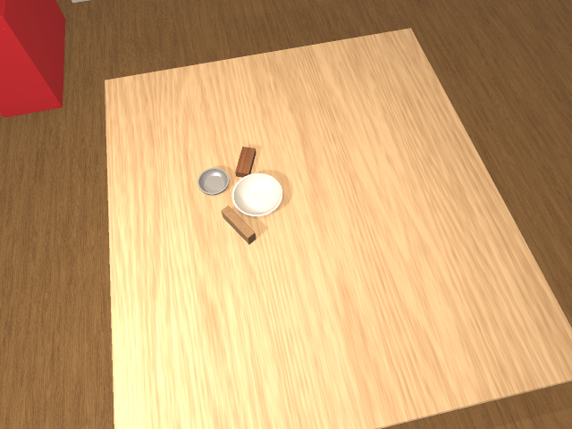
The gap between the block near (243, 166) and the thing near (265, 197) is 0.009 m.
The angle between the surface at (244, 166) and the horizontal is 1°.
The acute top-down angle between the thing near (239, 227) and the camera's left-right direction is 48°.
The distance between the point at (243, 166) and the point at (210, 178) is 0.068 m.
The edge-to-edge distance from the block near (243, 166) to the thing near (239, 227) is 0.080 m.
